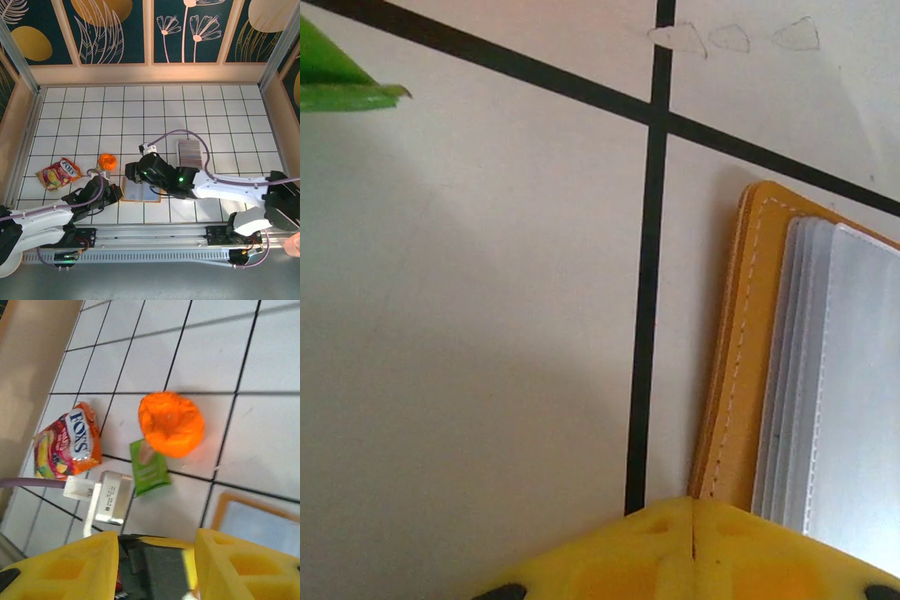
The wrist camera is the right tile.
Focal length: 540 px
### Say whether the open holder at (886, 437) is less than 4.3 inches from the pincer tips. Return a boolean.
True

